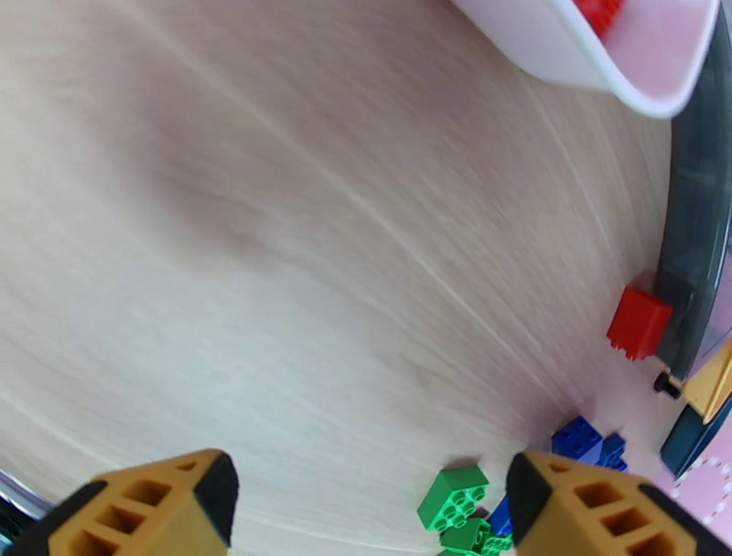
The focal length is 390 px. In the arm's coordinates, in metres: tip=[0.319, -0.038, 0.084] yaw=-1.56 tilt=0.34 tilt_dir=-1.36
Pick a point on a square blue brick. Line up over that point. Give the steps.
Square blue brick: at (577, 441)
Going straight down, the gripper lands at: (312, 331)
Error right in the image ~ 0.187 m
Error up in the image ~ -0.125 m
Image right, in the arm's axes = (cos(yaw), sin(yaw)) = (cos(-1.56), sin(-1.56)) = (0.011, -1.000)
Image up, in the arm's axes = (-sin(yaw), cos(yaw)) = (1.000, 0.011)
Move = error right * image right + error up * image up = 0.187 * (0.011, -1.000) + (-0.125) * (1.000, 0.011) = (-0.123, -0.188) m
New position = tip + move = (0.319, -0.038) + (-0.123, -0.188) = (0.196, -0.226) m
Length of the move = sqrt((-0.123)**2 + (-0.188)**2) = 0.225 m
Already lined up (within 0.02 m)? 0.225 >= 0.02, so no
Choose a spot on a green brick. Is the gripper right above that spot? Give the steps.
Green brick: at (458, 489)
Going straight down, the gripper lands at: (312, 331)
Error right in the image ~ 0.078 m
Error up in the image ~ -0.122 m
Image right, in the arm's axes = (cos(yaw), sin(yaw)) = (cos(-1.56), sin(-1.56)) = (0.011, -1.000)
Image up, in the arm's axes = (-sin(yaw), cos(yaw)) = (1.000, 0.011)
Move = error right * image right + error up * image up = 0.078 * (0.011, -1.000) + (-0.122) * (1.000, 0.011) = (-0.121, -0.079) m
New position = tip + move = (0.319, -0.038) + (-0.121, -0.079) = (0.198, -0.117) m
Length of the move = sqrt((-0.121)**2 + (-0.079)**2) = 0.145 m
Lined up (within 0.02 m)? 0.145 >= 0.02, so no
